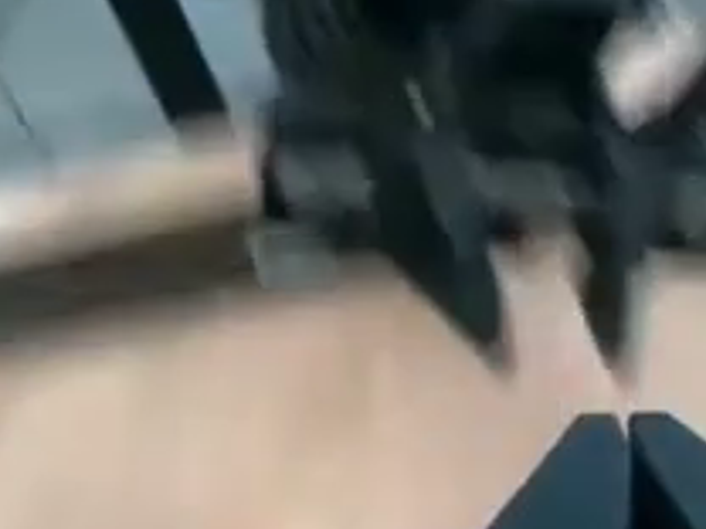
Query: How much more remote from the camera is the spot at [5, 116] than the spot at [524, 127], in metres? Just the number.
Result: 2.638
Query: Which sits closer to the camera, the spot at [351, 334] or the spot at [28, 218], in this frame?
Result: spot at [351, 334]
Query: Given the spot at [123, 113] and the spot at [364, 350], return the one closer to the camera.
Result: spot at [364, 350]
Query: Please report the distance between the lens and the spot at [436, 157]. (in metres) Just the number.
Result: 0.348
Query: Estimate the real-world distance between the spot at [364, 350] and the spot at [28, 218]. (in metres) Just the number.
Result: 0.292
